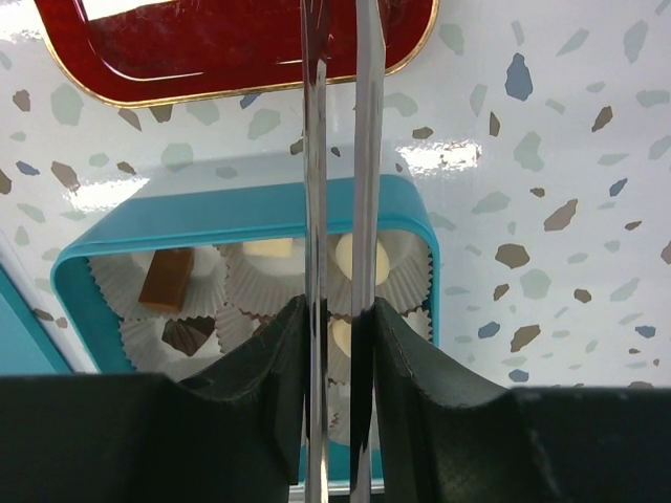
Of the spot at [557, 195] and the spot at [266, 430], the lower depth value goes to the spot at [266, 430].
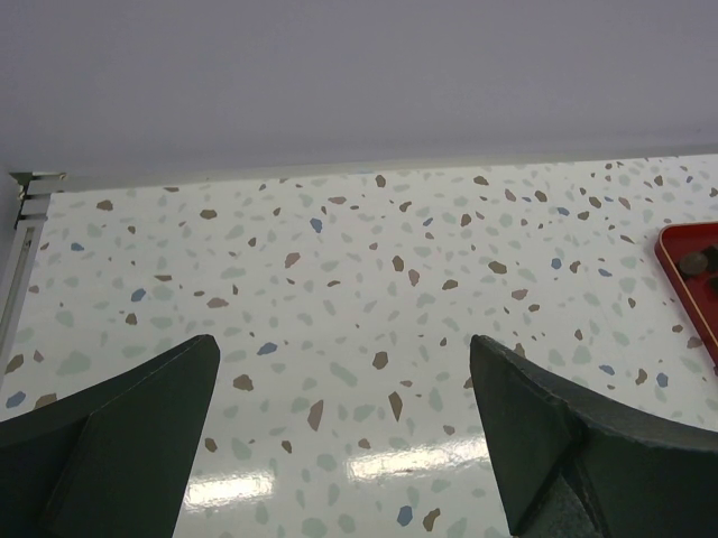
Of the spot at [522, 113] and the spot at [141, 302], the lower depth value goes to the spot at [141, 302].
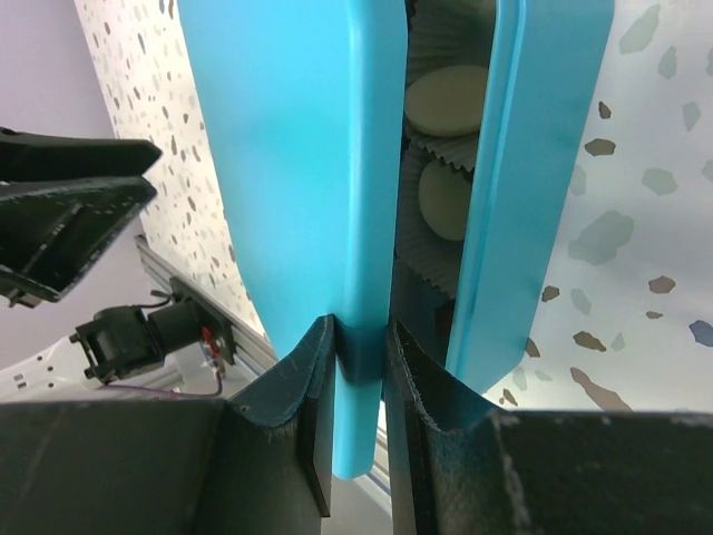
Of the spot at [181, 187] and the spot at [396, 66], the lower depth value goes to the spot at [396, 66].
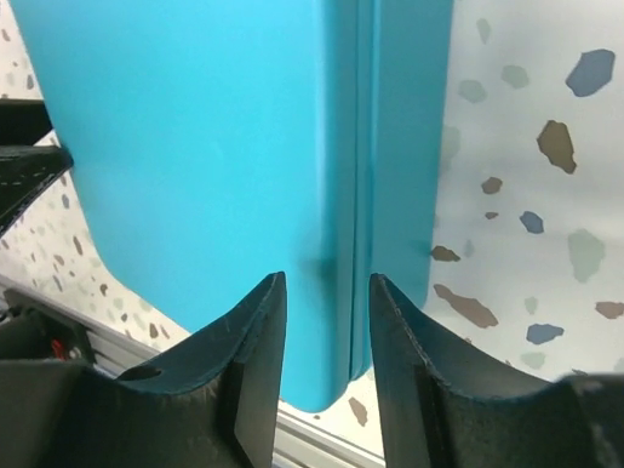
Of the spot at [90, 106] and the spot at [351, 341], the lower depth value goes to the spot at [351, 341].
